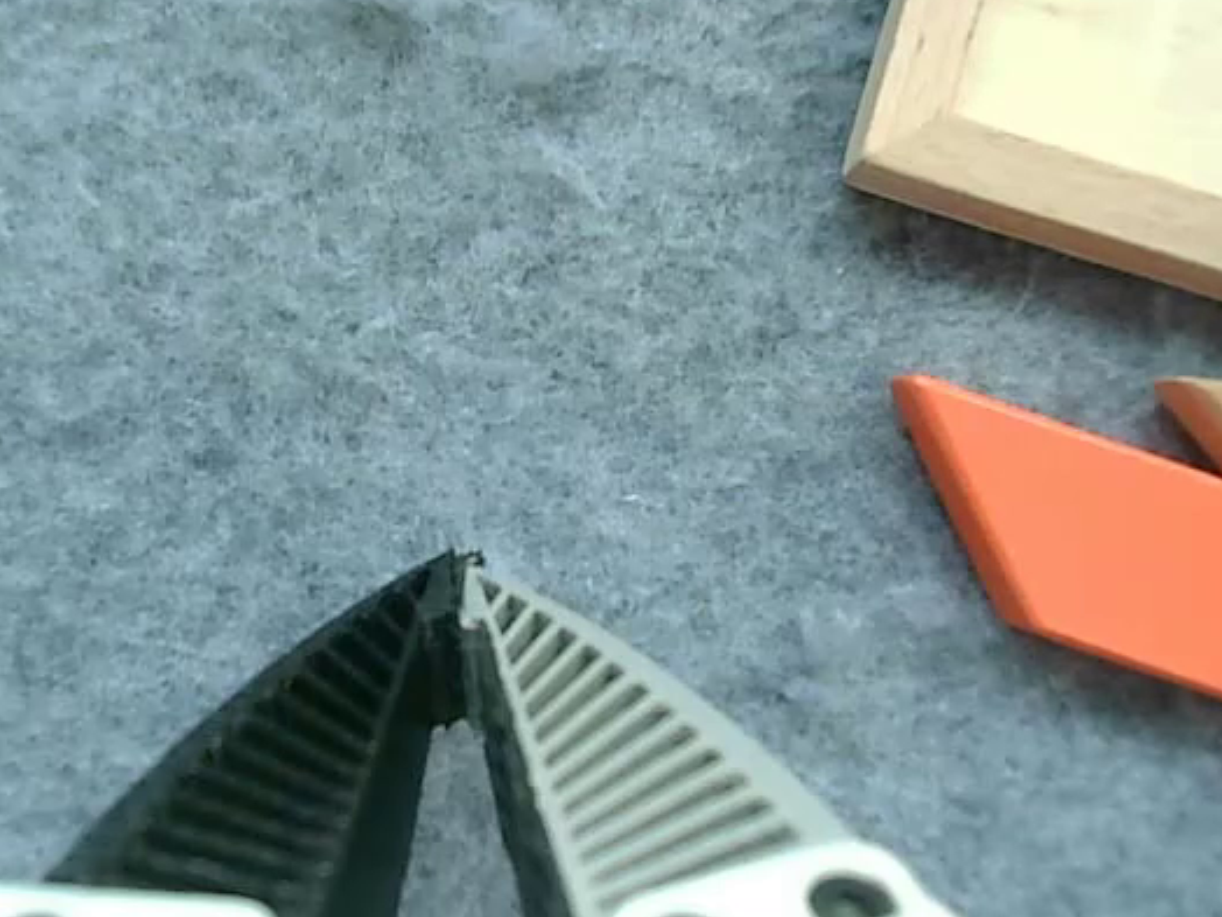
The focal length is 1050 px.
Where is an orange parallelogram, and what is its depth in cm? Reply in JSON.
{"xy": [1104, 547], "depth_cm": 12.6}
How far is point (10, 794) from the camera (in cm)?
13.3
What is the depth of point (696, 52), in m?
0.140
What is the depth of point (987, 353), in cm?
13.7
